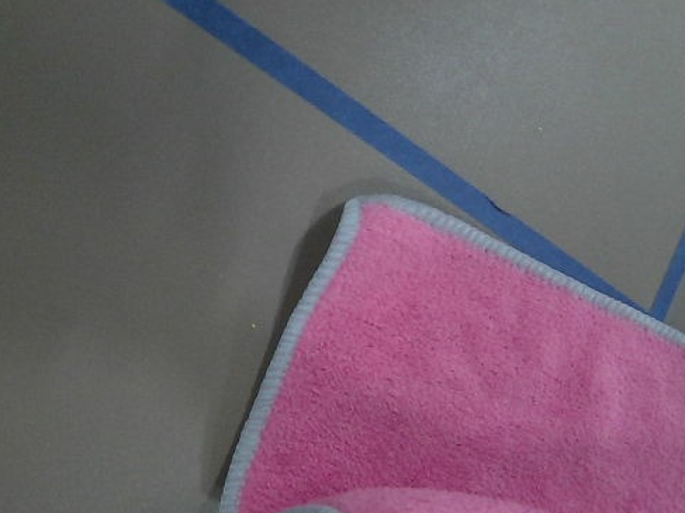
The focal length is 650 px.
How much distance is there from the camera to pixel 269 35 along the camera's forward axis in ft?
0.702

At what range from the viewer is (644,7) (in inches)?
10.92

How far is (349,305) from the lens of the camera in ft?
0.741

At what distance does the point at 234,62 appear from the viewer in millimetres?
210

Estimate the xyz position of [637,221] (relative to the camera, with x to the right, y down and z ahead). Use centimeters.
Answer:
(12.5, -1.5, 28.1)

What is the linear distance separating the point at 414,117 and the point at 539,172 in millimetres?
59

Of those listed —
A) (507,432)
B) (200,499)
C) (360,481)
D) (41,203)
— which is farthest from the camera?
(507,432)

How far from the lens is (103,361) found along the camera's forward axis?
0.196 meters

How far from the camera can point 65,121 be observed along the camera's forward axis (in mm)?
190

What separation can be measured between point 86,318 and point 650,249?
22.9 cm

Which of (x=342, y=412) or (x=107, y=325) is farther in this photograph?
(x=342, y=412)

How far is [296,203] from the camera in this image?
8.65 inches

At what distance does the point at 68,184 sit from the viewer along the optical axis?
0.191 meters

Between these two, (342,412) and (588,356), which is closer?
(342,412)

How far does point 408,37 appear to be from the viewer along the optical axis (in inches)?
9.23

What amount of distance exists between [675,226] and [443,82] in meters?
0.130

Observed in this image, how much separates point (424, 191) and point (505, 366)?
7.5 cm

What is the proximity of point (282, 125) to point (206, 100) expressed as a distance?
26 mm

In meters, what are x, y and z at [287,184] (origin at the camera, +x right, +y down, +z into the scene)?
(-0.018, -0.024, 0.218)

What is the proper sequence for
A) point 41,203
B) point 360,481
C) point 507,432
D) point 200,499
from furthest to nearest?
1. point 507,432
2. point 360,481
3. point 200,499
4. point 41,203

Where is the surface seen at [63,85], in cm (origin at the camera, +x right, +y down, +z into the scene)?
(-8.0, -4.9, 18.9)

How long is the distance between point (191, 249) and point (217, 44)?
0.212ft
